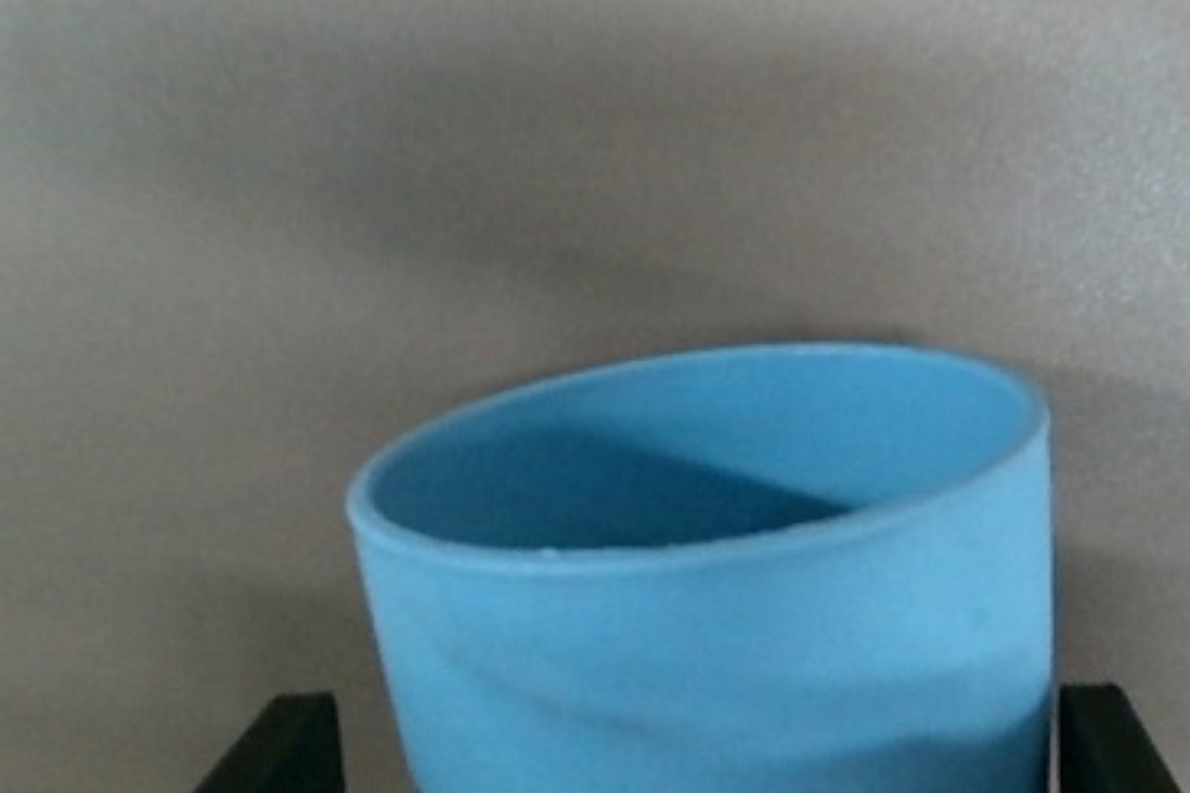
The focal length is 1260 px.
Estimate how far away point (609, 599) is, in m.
0.111
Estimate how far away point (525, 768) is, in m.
0.118
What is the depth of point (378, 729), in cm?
18.8
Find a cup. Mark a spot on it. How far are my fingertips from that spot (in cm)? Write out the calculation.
Where the fingertips would meet: pixel (702, 713), depth ≈ 16.4 cm
Cup: pixel (716, 606), depth ≈ 11.0 cm
Ahead = object depth - fingertip depth = 11.0 - 16.4 = -5.4 cm
Right of the fingertips ≈ 0.5 cm
Down from the fingertips ≈ -2.9 cm
Straight-line distance = √(ahead² + right² + down²) = √((-5.4)² + 0.5² + (-2.9)²) = 6.1 cm
